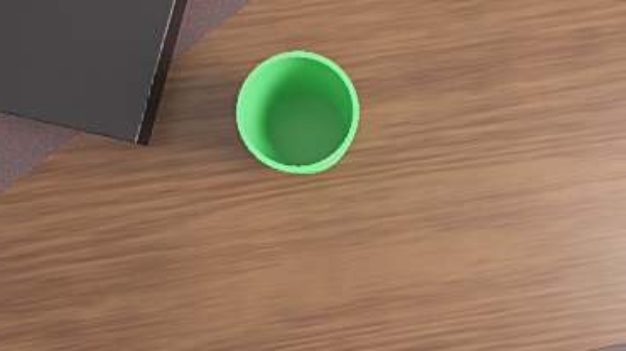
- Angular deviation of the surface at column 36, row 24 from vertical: 90°
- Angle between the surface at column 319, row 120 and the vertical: 90°
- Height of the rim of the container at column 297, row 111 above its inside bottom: 0.095m
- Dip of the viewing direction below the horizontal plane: 86°
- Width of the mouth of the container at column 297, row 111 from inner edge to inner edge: 0.065m
